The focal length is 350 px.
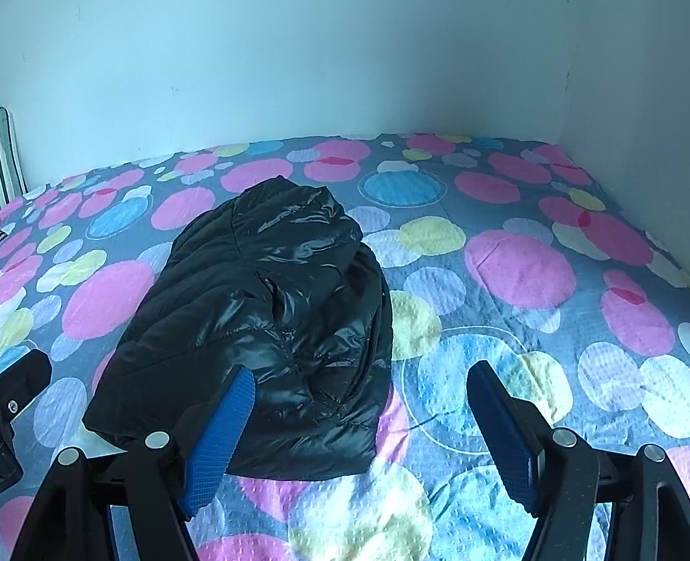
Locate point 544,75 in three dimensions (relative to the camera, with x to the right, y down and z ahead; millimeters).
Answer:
(554, -581, 726)

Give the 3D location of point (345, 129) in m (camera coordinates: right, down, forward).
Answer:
(-0.002, -0.398, 0.850)

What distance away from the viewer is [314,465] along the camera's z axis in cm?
21.8

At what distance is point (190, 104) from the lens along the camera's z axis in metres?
0.786

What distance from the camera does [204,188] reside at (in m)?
0.652

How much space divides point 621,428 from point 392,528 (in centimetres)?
22.4

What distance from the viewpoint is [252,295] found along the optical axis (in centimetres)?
20.5

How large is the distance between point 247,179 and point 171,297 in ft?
1.600

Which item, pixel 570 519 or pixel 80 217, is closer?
pixel 570 519

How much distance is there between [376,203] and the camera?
0.567m

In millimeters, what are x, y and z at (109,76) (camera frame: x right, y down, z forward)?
(-701, -591, 698)

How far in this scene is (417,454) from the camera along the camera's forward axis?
9.40 inches

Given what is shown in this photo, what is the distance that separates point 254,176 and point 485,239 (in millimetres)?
467

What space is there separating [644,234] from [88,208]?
124.9cm

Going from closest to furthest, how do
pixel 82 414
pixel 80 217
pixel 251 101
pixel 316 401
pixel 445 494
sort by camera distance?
pixel 316 401 → pixel 445 494 → pixel 82 414 → pixel 80 217 → pixel 251 101

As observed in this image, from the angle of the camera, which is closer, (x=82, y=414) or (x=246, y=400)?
(x=246, y=400)

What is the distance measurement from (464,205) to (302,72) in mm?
544

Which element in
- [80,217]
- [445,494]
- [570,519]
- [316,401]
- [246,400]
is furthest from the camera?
[80,217]

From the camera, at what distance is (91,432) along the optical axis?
0.241 m

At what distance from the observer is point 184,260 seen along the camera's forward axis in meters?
0.292

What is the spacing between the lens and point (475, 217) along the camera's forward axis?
1.713 ft

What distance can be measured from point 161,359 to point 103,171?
984 mm
